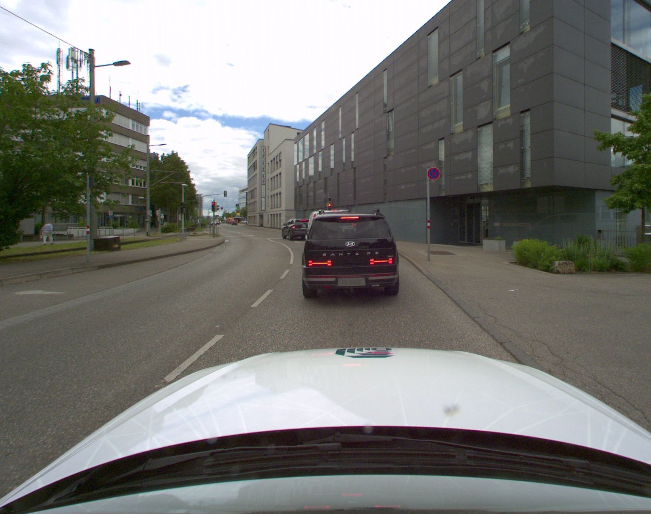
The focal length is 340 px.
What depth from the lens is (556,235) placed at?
1546 centimetres

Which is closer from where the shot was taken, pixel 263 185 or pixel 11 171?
pixel 11 171

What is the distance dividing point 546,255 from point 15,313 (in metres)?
12.0

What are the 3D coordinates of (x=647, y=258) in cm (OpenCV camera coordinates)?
(899, 6, 880)

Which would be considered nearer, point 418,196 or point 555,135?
point 555,135

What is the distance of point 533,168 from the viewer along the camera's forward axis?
12.8 meters

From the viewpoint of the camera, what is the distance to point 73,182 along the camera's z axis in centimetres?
1194

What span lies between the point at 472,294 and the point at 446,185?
42.6 ft

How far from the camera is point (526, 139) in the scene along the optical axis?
43.2 feet

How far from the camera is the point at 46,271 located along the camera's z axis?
35.6ft

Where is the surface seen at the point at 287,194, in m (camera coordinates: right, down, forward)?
(-5.94, -10.07, 55.72)

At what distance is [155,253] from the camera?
16.9 metres

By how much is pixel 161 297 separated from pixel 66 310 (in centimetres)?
154

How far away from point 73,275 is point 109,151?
4472mm

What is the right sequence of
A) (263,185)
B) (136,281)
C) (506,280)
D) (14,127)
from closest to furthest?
(506,280) < (136,281) < (14,127) < (263,185)

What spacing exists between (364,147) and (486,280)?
21.9 meters

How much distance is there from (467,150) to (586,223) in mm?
6236

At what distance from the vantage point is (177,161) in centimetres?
5561

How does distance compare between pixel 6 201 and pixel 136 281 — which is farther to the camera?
pixel 6 201

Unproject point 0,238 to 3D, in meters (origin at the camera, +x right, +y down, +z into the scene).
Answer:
(-10.63, -0.69, 12.52)

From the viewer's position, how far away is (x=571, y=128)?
1227 cm

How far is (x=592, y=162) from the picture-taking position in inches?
517

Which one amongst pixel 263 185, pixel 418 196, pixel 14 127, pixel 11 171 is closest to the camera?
pixel 11 171
